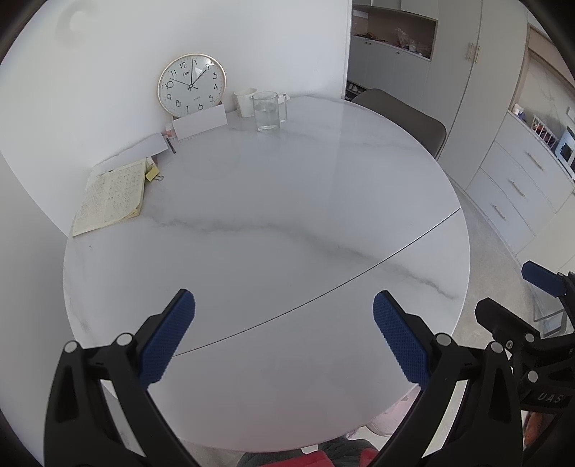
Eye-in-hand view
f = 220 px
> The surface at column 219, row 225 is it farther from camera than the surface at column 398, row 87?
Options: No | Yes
No
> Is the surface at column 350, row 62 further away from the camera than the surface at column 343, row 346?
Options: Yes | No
Yes
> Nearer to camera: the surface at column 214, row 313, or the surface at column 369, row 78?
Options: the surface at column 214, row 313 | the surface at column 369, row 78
the surface at column 214, row 313
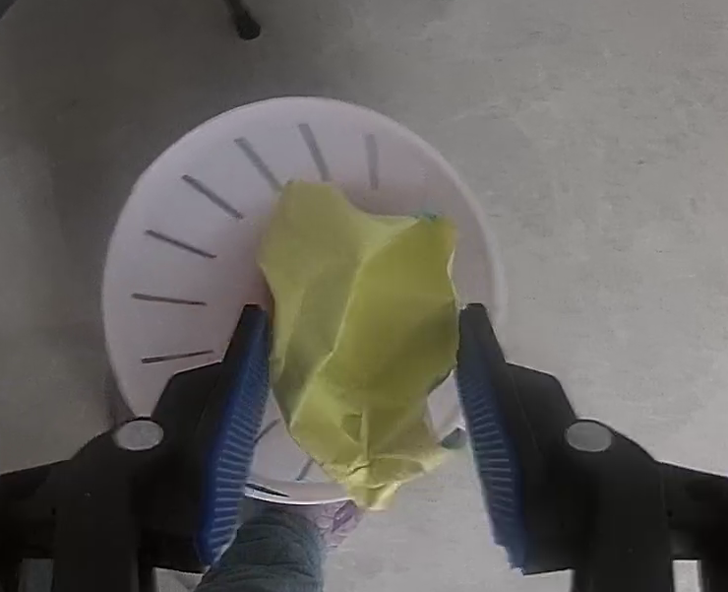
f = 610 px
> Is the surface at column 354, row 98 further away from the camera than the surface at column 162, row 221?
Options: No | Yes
Yes
